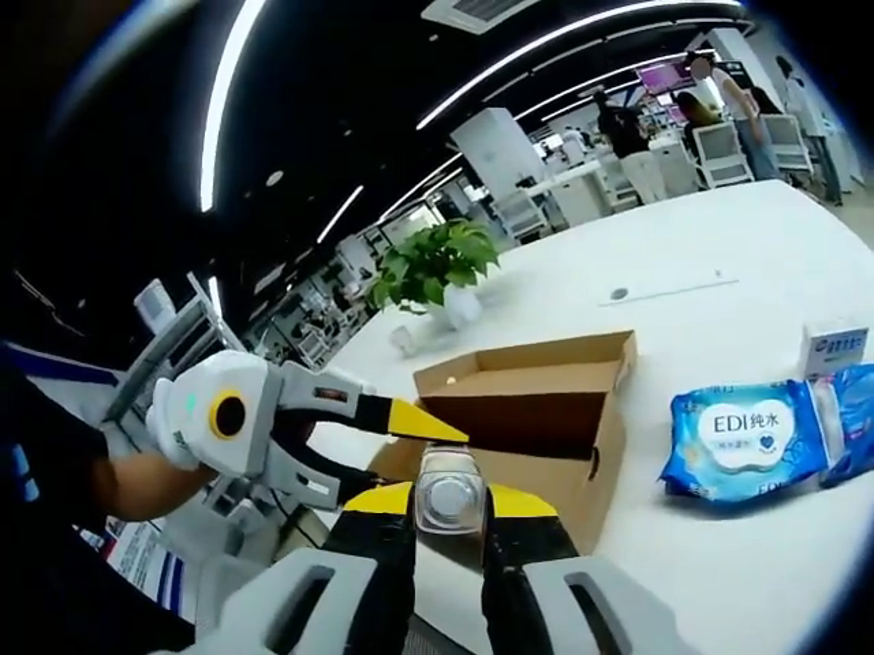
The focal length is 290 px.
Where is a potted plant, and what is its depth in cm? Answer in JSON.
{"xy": [429, 272], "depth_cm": 70.7}
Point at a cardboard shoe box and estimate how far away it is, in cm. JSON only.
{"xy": [536, 410], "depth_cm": 30.5}
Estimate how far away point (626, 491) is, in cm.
22.4
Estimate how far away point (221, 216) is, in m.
2.58
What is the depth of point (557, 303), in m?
0.61
